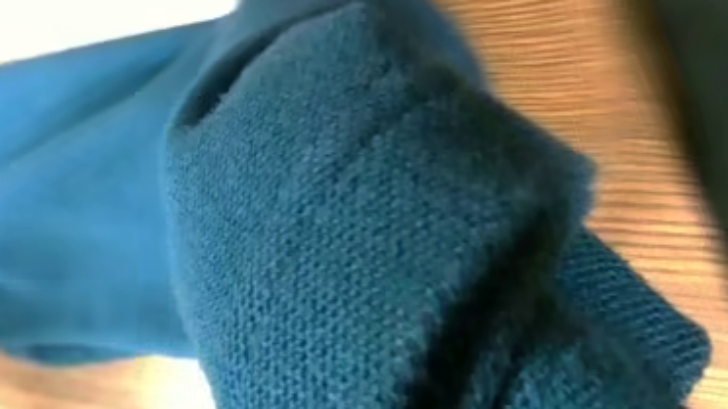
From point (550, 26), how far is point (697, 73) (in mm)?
46

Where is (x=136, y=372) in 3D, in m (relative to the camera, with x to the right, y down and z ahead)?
(-0.112, 0.083, 0.316)

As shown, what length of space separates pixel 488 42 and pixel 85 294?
0.213 metres

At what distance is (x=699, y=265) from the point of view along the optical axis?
0.188m

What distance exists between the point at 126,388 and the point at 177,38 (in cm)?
17.9

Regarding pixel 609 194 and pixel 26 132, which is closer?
pixel 609 194

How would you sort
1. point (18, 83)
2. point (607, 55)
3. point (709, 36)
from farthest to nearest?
1. point (18, 83)
2. point (607, 55)
3. point (709, 36)

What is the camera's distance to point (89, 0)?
0.271 m

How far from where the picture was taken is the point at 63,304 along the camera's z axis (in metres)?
0.299

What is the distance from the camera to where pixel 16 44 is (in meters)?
0.298

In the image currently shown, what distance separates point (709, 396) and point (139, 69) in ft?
0.785

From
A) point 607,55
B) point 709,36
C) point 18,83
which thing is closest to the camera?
point 709,36

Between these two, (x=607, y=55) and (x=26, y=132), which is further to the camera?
(x=26, y=132)

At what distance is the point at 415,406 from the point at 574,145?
0.463 ft

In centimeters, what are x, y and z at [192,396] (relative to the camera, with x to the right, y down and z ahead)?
(-8.0, 9.0, 30.2)

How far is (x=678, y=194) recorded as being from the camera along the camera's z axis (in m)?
0.186

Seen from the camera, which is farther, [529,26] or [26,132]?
[26,132]

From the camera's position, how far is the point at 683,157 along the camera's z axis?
182 mm

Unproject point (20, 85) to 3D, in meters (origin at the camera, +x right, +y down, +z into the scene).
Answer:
(-0.153, -0.053, 0.285)

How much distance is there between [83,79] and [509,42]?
0.182 m

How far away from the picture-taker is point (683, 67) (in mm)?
164

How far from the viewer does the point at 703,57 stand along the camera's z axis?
0.520 feet

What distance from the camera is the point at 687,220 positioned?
0.611ft
